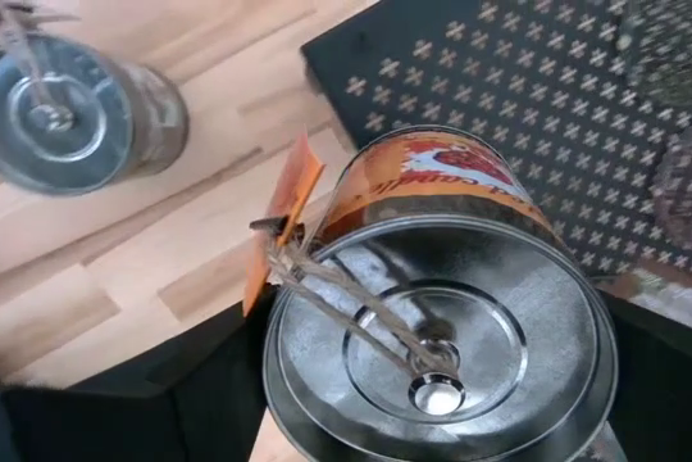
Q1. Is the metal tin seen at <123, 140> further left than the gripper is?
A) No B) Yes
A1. B

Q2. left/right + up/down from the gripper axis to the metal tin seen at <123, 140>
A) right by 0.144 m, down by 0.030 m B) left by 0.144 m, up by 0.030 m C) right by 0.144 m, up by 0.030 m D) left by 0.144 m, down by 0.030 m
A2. B

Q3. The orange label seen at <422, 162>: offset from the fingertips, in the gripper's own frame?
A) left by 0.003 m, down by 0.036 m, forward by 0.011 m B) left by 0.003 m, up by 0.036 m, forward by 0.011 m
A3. B

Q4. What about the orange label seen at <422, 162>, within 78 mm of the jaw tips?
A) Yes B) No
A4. A

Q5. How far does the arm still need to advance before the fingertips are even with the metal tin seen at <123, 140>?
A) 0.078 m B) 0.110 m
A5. B

